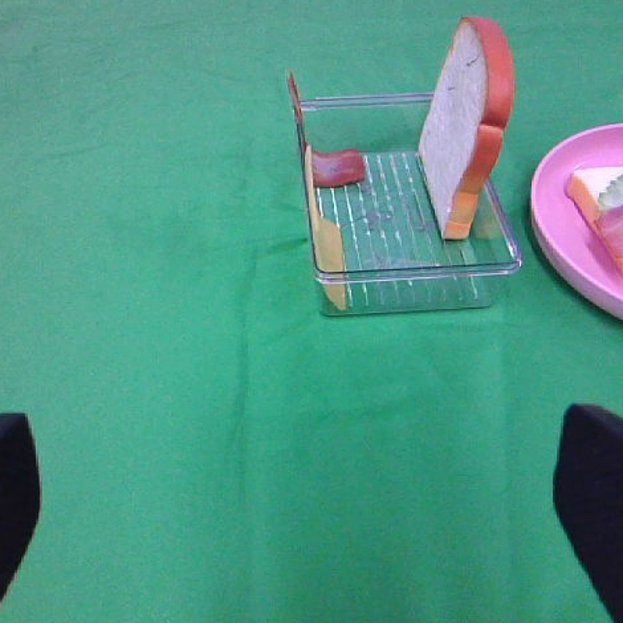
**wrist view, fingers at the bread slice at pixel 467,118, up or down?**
up

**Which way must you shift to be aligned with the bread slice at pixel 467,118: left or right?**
right

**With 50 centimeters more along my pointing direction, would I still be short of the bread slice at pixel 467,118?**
no

